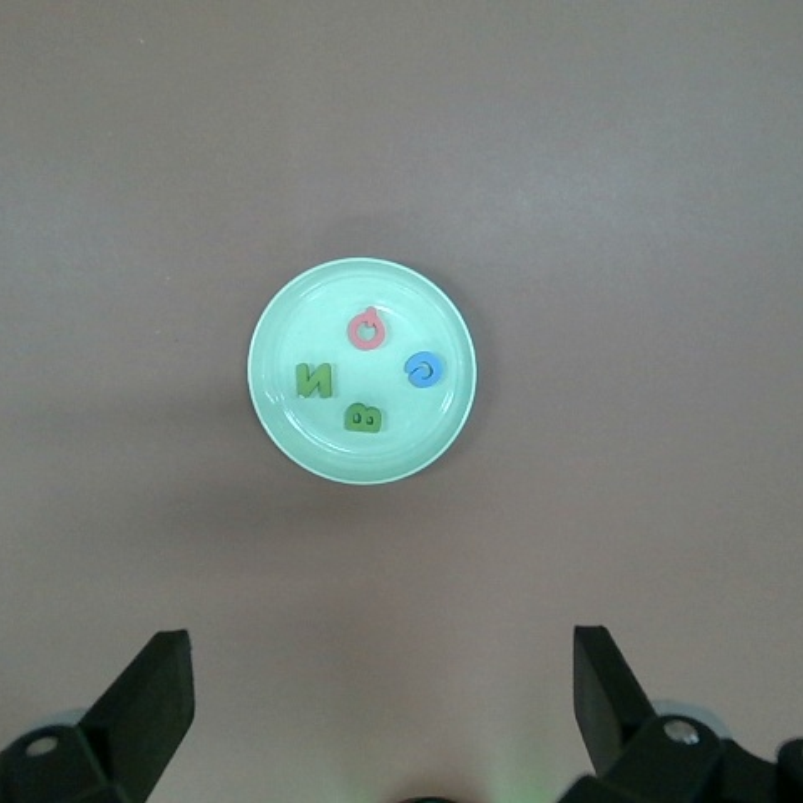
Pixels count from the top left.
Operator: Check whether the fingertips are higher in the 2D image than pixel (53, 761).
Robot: yes
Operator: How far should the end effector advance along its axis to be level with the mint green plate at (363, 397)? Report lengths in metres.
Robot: 0.43 m
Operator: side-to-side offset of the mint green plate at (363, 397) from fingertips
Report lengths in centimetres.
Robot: left: 4 cm
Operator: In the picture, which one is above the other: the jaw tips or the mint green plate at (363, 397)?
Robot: the mint green plate at (363, 397)
